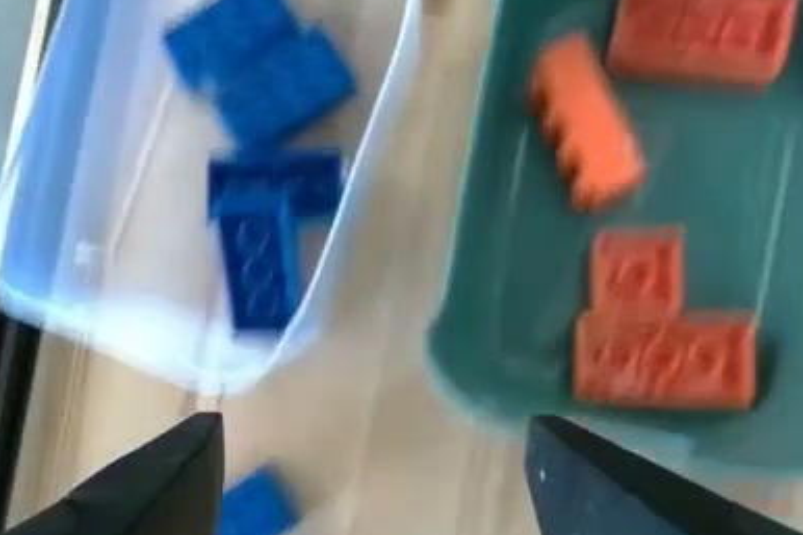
Q1. If a robot sorting these two by position mixed up its rule and ordered them right-to-left instead of left-to-right, which comes first, the orange block at (704,23) or the blue block at (296,84)?
A1. the orange block

Q2. If you packed items into a bag while scanning the picture left to right, would the orange block at (704,23) go in after the blue block at (296,84)?
A2. yes

